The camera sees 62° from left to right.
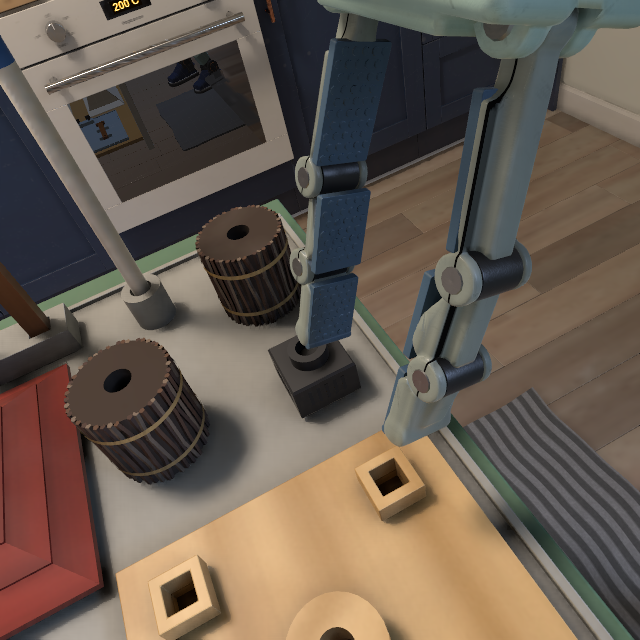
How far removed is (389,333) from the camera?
4.820 ft

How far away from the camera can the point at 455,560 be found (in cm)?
22.6

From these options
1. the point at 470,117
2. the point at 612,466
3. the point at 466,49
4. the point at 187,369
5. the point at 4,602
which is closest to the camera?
the point at 470,117

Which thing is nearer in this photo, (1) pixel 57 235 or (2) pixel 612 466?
(2) pixel 612 466

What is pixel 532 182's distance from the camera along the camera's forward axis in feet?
5.877

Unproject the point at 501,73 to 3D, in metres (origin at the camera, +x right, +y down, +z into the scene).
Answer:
(0.045, -0.062, 0.133)

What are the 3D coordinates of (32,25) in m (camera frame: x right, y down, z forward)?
(-0.636, -0.652, 1.176)

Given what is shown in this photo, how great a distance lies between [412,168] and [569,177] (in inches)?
21.21

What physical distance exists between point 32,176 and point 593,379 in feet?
4.958

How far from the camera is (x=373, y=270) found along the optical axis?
5.424 feet

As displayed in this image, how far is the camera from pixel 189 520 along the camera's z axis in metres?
0.273

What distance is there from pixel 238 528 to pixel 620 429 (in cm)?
114.8

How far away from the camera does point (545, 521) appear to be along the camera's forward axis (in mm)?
1055

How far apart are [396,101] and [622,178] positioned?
30.34 inches

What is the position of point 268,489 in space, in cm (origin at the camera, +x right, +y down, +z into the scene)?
(-2.7, 8.8, 27.6)

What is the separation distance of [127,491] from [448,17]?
272mm

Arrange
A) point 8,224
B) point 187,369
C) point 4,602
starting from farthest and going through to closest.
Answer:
point 8,224 > point 187,369 > point 4,602

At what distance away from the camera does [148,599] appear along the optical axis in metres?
0.241

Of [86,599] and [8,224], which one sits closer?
[86,599]

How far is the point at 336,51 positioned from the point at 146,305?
0.234 metres

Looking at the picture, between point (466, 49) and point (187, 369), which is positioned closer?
point (187, 369)

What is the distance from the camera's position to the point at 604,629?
0.673 feet

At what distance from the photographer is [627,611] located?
93.0 centimetres
